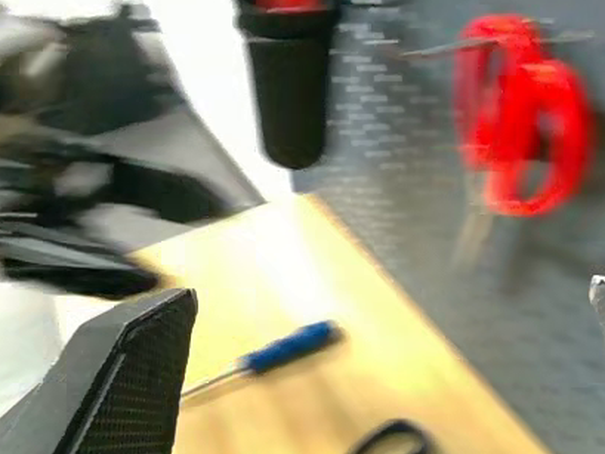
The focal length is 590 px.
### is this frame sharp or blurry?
It's blurry across most of the frame, with the table and background all soft.

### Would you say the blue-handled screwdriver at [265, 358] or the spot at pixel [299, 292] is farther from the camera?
The spot at pixel [299, 292].

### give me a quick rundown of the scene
A light wood-coloured work surface runs across the view with a blue-handled tool and a dark curved item on it. A grey panel on the right has a bright red looped bundle hanging on it, and a black cup-like holder is near the top. Dark gripper-like parts come in from the left, and most of it is blurry.

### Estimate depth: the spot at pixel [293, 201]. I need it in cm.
71.1 centimeters.

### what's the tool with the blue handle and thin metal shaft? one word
Screwdriver

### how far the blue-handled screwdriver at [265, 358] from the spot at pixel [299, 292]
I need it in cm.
9.8 centimeters.

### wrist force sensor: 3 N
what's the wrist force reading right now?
3 N

